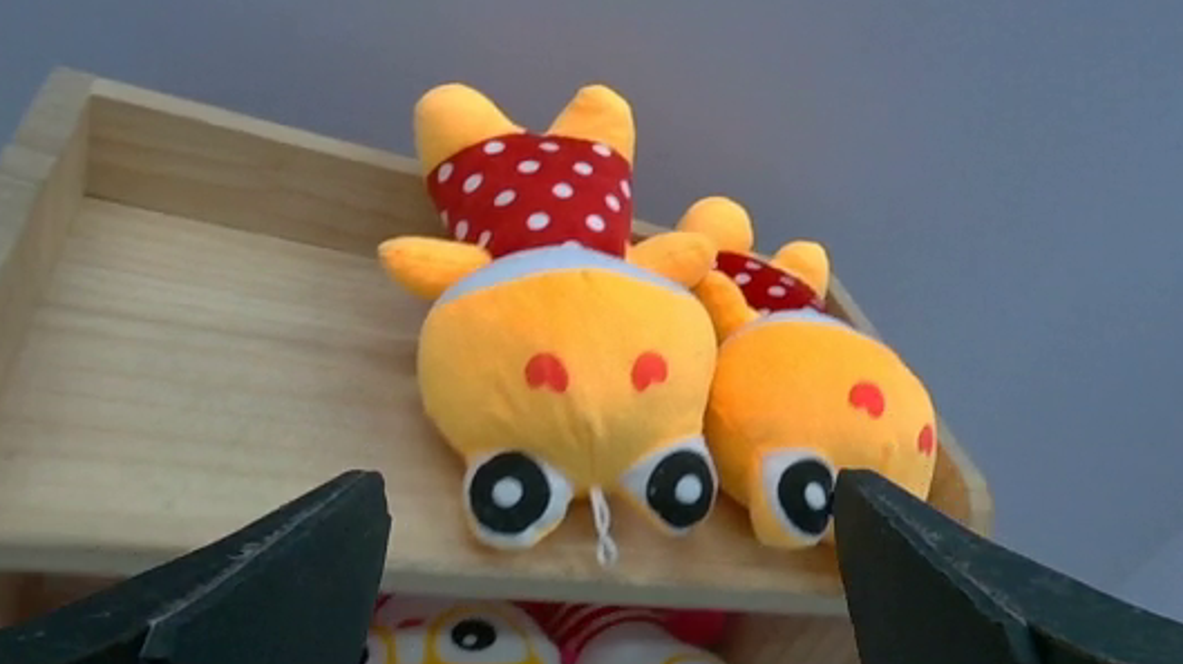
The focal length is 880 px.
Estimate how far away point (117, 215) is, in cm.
37.8
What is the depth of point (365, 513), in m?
0.139
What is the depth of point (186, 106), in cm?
37.8
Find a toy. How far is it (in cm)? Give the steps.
Location: (564, 336)
Endpoints: (423, 324), (710, 324)
Apparent size = 710 - 423 = 287 px
True size ≈ 10.8 cm
Depth = focal length · true size / apparent size = 880 · 10.8 / 287 = 33.1 cm
